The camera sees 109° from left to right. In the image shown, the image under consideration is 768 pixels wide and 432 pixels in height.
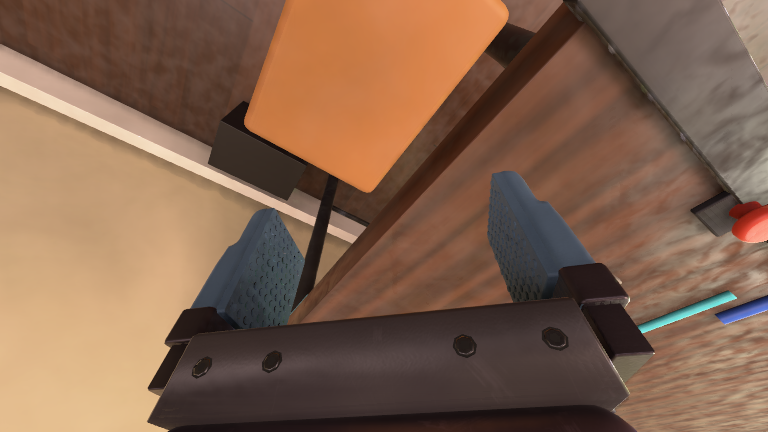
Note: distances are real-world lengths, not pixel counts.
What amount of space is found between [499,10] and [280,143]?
5.76 inches

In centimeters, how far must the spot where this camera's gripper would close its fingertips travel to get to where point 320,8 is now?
11.2

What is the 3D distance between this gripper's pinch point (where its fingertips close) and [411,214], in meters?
0.162

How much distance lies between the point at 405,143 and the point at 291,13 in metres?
0.093

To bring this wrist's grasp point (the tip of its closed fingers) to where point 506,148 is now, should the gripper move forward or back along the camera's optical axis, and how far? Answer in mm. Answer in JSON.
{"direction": "forward", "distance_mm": 110}

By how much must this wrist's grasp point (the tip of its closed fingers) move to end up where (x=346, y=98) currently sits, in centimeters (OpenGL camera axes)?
(-2.3, 7.4, -3.5)

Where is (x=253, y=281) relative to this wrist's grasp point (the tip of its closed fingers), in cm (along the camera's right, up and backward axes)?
(-4.9, -2.1, 2.9)

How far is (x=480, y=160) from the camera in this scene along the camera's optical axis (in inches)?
9.81

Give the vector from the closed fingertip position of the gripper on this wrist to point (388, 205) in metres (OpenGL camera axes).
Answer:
(0.005, 0.016, -0.206)

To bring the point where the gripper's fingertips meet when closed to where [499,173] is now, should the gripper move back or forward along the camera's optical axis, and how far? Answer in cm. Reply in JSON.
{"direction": "back", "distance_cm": 2.0}

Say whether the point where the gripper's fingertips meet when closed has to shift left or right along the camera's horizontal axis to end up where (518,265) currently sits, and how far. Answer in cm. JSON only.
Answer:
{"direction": "right", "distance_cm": 4.6}

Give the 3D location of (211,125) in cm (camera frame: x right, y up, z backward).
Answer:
(-63.9, 33.5, -102.3)

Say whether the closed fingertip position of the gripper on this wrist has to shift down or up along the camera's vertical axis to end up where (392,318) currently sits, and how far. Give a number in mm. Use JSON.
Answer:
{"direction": "down", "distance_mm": 21}

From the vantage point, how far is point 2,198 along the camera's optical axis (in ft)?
2.297

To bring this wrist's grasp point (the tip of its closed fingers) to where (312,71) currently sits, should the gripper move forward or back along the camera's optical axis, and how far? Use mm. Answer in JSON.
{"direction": "forward", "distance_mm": 25}

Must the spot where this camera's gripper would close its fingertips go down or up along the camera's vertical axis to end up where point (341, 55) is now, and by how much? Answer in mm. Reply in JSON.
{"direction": "up", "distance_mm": 91}

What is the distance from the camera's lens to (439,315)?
6.4cm

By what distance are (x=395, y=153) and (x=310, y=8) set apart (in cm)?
9.1

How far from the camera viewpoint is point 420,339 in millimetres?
60

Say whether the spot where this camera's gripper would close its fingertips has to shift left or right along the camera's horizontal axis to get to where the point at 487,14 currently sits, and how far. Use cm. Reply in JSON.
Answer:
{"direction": "right", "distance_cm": 5.1}
